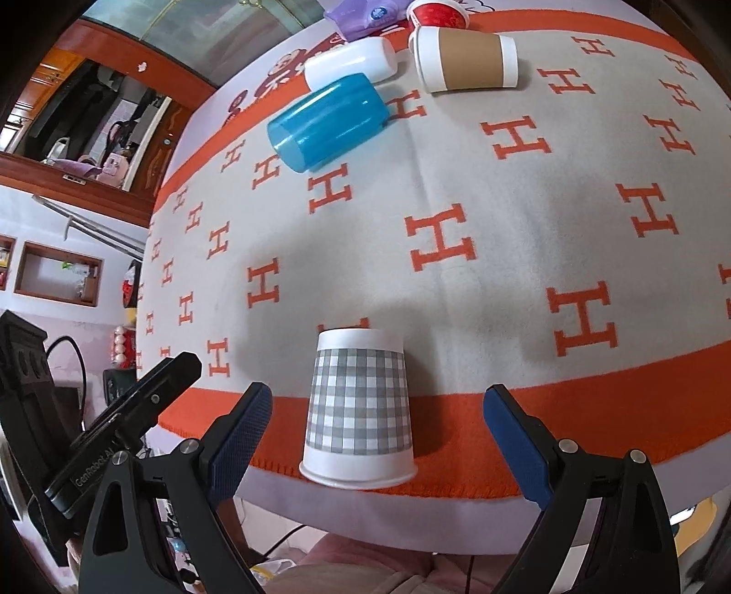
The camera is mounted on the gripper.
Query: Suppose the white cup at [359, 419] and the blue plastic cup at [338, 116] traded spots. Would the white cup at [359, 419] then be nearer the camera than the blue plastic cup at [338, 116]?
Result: no
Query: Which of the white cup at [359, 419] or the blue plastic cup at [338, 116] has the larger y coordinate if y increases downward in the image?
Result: the white cup
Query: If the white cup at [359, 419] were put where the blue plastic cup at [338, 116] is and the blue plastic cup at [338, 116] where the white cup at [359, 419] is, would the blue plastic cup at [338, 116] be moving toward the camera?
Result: yes
